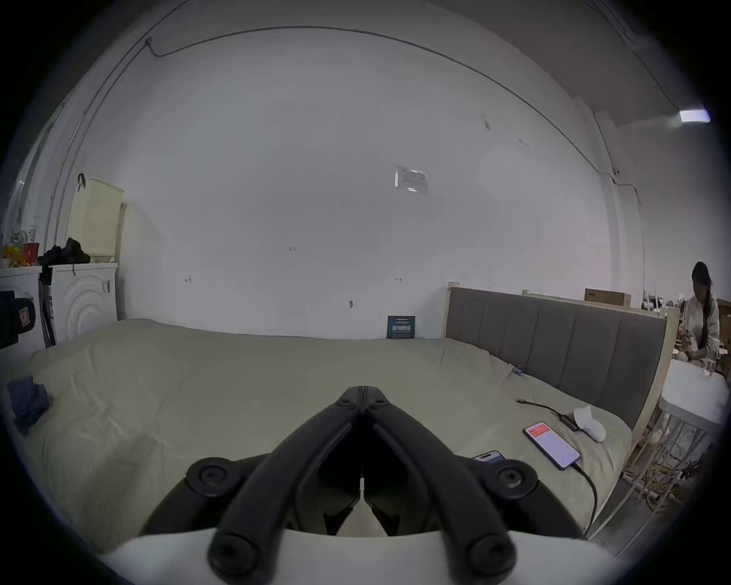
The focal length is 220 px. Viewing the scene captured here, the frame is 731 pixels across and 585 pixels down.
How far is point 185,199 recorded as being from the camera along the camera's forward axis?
3.005 ft

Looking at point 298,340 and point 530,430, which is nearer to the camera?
point 530,430

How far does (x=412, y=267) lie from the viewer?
125.4cm

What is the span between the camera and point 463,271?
4.379 ft

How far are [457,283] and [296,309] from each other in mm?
958

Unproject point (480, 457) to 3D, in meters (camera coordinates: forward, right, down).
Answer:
(0.309, 0.229, 0.328)

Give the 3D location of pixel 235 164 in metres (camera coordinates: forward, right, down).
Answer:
(0.971, -0.760, -0.753)

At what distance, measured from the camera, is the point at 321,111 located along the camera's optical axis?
3.423 ft

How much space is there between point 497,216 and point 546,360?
1217 mm

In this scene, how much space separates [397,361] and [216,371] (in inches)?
25.90

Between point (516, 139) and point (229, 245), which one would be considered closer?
point (229, 245)

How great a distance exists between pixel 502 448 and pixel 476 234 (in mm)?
1345

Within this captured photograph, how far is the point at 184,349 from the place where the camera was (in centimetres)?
64.9

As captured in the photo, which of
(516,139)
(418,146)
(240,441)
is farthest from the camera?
(516,139)

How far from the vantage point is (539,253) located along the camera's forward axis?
1513 mm

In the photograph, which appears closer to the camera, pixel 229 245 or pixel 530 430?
pixel 530 430

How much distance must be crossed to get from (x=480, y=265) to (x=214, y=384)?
1578 mm

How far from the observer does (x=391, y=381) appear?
2.143 ft

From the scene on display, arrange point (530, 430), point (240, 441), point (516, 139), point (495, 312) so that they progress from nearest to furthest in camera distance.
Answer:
point (240, 441) → point (530, 430) → point (495, 312) → point (516, 139)

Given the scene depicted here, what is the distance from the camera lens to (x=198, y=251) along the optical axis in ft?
3.192

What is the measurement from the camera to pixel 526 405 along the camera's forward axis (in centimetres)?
44.8

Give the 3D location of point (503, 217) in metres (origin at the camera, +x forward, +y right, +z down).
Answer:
(1.392, 1.070, -0.584)

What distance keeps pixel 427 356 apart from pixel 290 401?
0.598 m
